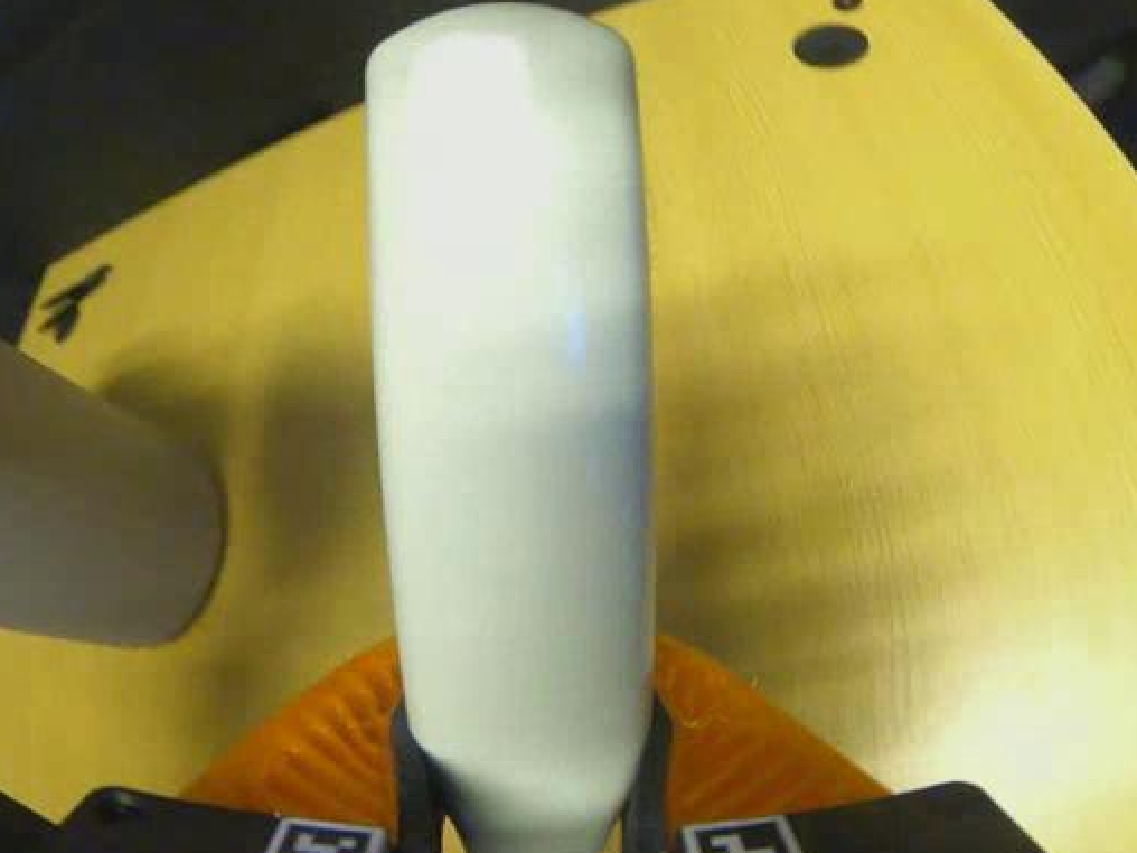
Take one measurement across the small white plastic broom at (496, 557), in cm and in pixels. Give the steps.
Actual size ≈ 3.7 cm
Edges: (388, 562), (652, 552)
Size in pixels = sqrt((652 - 388)^2 + (562 - 552)^2) = 264 px
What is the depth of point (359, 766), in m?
0.086
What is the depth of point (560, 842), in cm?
9.1
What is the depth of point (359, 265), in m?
0.522
